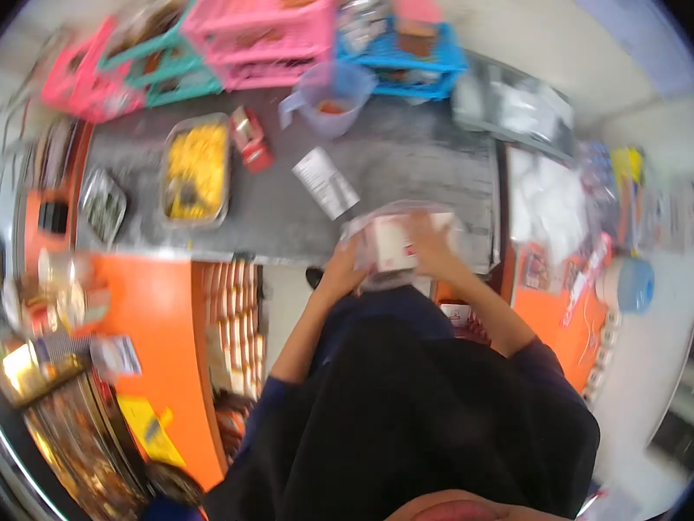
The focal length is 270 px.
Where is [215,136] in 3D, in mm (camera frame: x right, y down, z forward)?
(-351, -335, 598)

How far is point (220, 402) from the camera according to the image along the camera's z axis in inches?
43.50

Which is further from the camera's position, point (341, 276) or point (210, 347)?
point (210, 347)

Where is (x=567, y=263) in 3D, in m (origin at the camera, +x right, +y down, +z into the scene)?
(0.746, 0.003, 0.671)

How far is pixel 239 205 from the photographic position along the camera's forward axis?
66.9 centimetres

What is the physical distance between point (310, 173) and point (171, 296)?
550mm

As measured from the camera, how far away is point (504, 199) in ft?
2.22

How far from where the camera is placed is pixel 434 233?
0.51m

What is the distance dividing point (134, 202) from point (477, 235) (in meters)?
1.04

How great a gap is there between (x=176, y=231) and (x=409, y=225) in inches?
24.78

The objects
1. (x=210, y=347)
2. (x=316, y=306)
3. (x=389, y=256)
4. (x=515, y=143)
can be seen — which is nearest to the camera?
(x=316, y=306)

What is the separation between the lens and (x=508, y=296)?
72.2 cm

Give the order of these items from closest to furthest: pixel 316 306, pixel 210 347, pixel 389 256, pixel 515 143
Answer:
pixel 316 306
pixel 389 256
pixel 515 143
pixel 210 347

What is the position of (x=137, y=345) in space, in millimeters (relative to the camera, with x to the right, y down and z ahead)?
(-738, 293, 687)

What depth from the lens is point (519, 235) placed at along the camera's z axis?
2.208 ft

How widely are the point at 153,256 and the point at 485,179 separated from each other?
3.348 ft

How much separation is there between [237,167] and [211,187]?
89 mm

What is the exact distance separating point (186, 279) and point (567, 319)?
1311 millimetres

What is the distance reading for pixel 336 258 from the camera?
1.666 feet

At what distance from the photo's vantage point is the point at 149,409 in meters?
0.69

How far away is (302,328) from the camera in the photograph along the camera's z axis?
43.4 centimetres

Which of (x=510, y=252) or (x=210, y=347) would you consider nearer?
(x=510, y=252)

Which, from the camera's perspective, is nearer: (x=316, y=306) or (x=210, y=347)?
(x=316, y=306)
